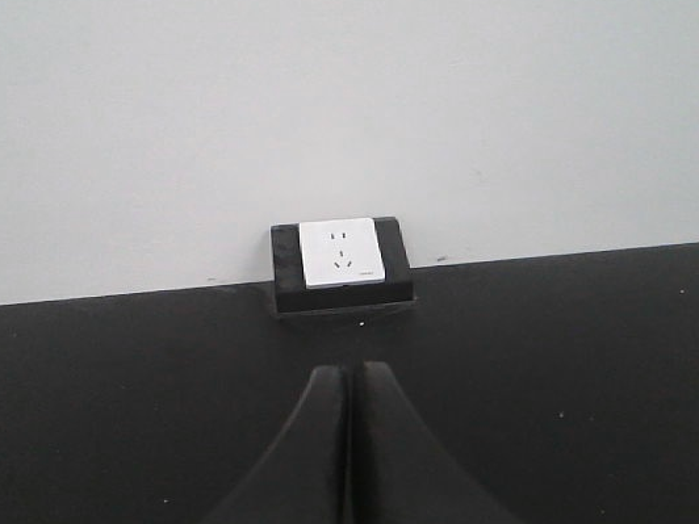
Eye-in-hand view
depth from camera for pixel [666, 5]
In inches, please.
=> Approximately 27.4 inches.
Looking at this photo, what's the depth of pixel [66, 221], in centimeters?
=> The camera is 68.6 centimeters from pixel [66, 221].
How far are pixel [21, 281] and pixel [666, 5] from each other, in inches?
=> I'd say 30.1 inches.
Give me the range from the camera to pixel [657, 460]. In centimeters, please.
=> Somewhere near 44.8 centimeters.
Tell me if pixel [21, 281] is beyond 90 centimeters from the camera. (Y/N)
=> N.
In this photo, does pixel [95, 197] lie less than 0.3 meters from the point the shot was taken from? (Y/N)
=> N.
